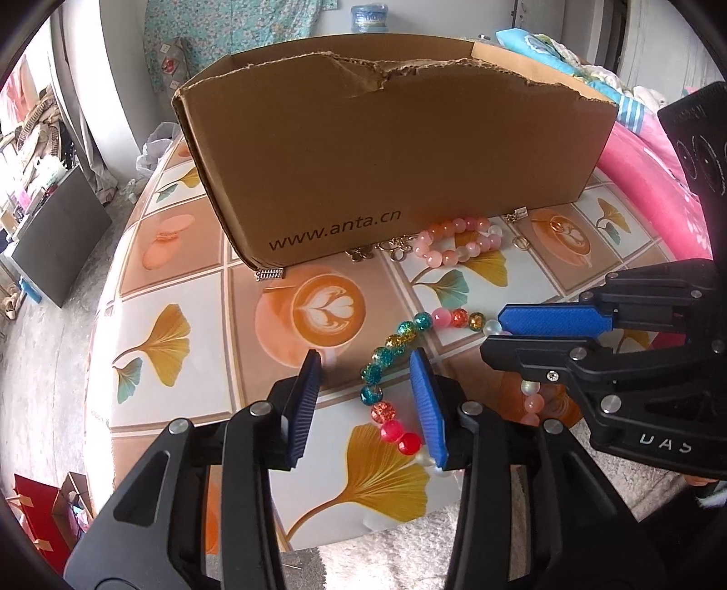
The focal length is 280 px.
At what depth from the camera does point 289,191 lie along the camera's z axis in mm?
123

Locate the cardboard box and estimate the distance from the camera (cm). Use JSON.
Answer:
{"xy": [400, 150], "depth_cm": 12.2}

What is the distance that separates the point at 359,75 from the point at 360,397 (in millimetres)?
137

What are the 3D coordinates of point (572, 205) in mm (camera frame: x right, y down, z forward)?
(203, -82, 209)

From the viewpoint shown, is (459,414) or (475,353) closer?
(459,414)

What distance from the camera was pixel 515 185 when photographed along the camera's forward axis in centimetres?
16.7

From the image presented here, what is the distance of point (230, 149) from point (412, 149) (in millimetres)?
84

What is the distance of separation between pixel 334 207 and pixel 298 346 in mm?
74

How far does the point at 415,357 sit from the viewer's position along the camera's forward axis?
113 mm

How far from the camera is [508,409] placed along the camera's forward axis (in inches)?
4.49

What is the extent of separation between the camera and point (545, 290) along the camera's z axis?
15.4cm

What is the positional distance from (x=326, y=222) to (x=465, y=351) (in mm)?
100

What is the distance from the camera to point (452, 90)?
0.324 ft

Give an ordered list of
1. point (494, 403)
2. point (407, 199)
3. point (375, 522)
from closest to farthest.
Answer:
1. point (375, 522)
2. point (494, 403)
3. point (407, 199)

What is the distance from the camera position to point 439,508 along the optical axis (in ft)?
0.30

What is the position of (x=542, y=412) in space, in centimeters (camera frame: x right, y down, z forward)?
(9.0, 6.3, 11.1)

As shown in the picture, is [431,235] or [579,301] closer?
[579,301]

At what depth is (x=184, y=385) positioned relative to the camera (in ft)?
0.39
